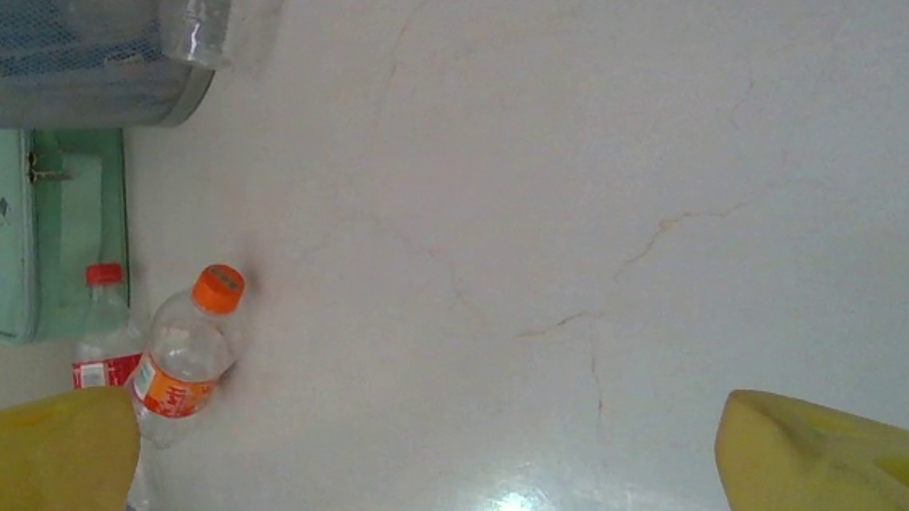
Input: Suppose a sheet of paper hides the photo's right half. Would most of the orange-capped bottle at pixel (186, 363) be hidden?
Output: no
Input: Is less or more of the orange-capped bottle at pixel (186, 363) found on the photo's left half than on its right half?
Output: more
